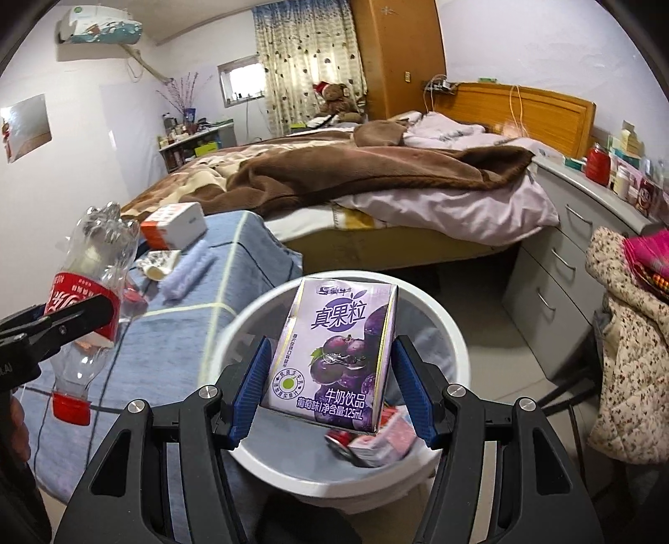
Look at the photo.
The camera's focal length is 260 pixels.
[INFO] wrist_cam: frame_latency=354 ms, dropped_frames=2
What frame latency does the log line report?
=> 354 ms
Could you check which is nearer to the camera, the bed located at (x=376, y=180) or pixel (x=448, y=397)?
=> Pixel (x=448, y=397)
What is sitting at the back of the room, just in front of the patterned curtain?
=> It is a brown teddy bear wearing a red hat.
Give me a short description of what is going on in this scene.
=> A black gripper with blue pads is holding a purple drink carton above a white bin in a bedroom. A second black gripper at the left holds a clear plastic bottle with a red label and red cap. Behind them is an unmade bed with a brown blanket.
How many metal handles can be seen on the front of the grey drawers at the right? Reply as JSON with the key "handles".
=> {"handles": 3}
